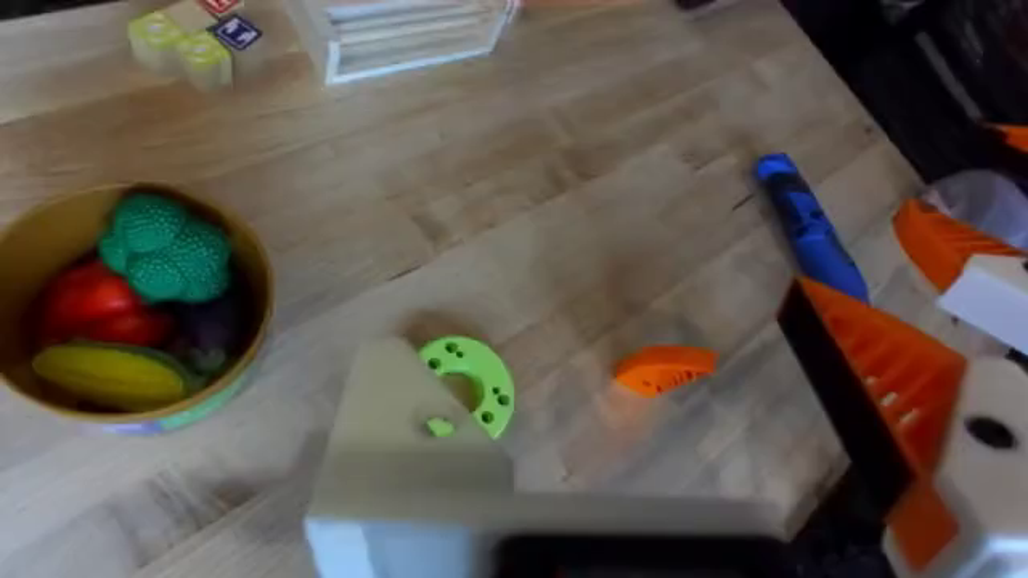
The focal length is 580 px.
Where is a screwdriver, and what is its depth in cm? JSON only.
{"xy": [810, 228], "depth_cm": 68.9}
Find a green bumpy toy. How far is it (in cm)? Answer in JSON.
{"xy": [161, 246], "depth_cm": 33.9}
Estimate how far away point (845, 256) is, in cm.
68.2
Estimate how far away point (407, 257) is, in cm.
52.0
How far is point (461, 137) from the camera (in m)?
0.609
